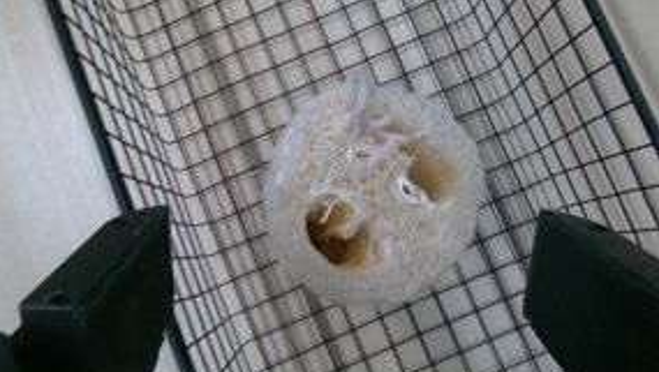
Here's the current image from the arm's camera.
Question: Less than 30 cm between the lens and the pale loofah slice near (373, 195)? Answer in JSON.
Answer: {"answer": true}

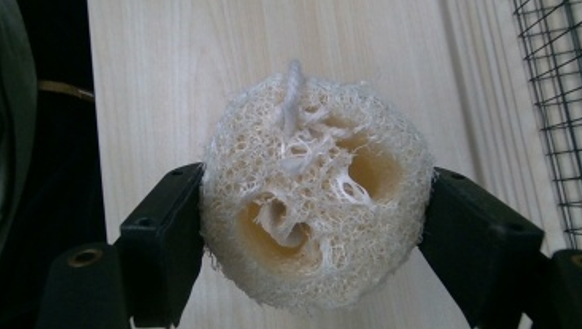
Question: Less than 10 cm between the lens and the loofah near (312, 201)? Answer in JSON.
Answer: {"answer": true}

